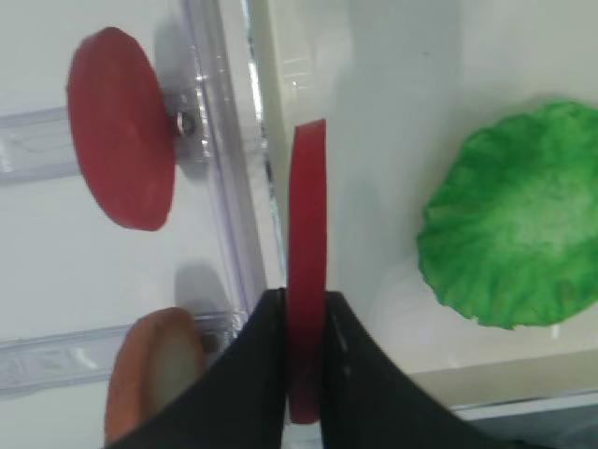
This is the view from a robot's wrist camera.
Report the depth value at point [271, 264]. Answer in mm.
254 mm
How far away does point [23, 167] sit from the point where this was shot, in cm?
24 cm
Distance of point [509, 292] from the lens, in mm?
241 mm
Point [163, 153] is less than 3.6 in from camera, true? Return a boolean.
False
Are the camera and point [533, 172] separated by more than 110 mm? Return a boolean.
True
